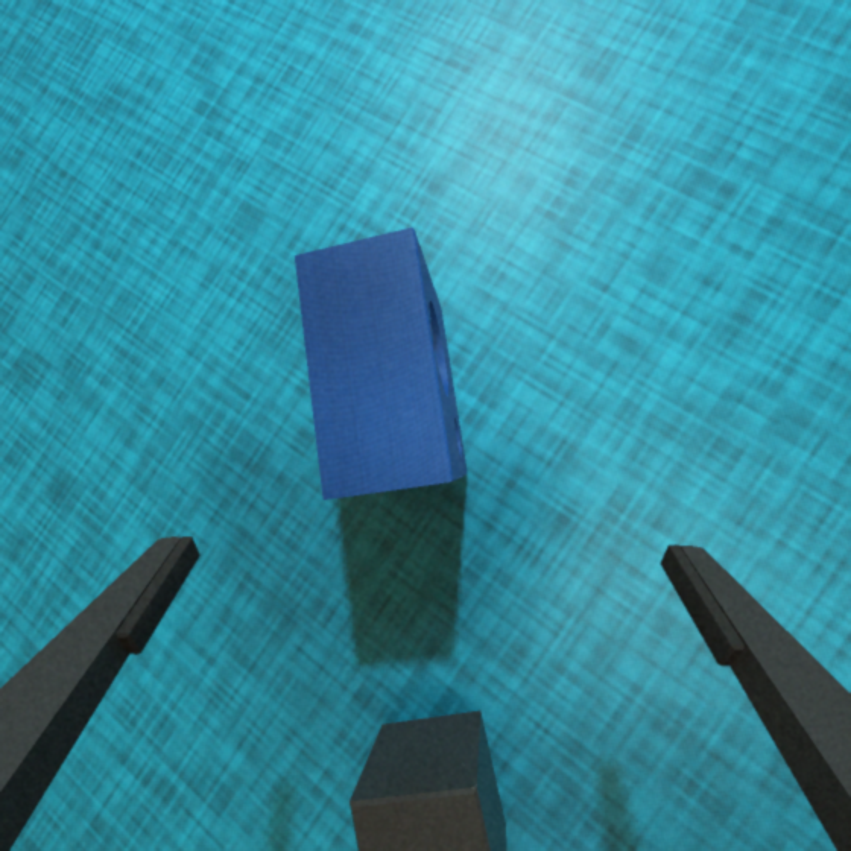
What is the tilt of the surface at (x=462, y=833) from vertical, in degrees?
90°
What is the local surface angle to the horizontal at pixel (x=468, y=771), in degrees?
90°
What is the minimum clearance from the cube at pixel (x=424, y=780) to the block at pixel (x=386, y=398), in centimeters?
9 centimetres
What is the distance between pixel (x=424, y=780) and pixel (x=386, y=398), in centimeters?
12 centimetres
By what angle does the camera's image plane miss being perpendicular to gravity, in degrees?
11°
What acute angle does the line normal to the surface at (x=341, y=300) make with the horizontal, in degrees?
90°
